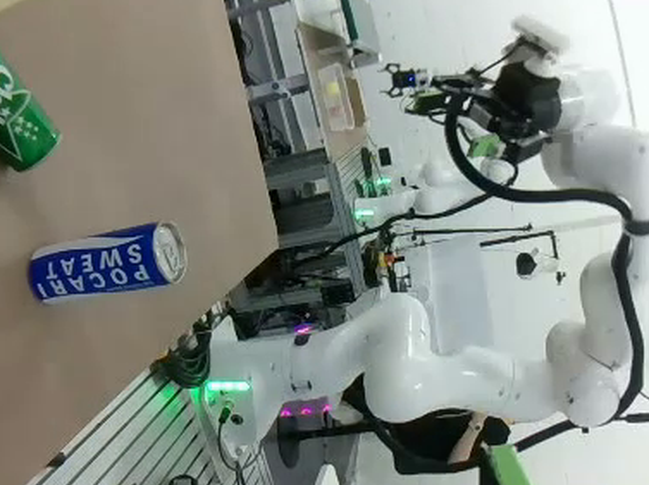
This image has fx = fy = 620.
1. What distance separates the spot at pixel [555, 16] from the camera? Reply in plain English.
Looks like 3.4 m.
2. distance camera the spot at pixel [61, 169]
Reply in plain English.
It's roughly 0.7 m from the lens.
3. 0.25 m: is the spot at pixel [54, 257] farther than that from the camera? Return a boolean.
true
4. depth of the spot at pixel [438, 43]
Reply in plain English.
It's about 3.6 m away.
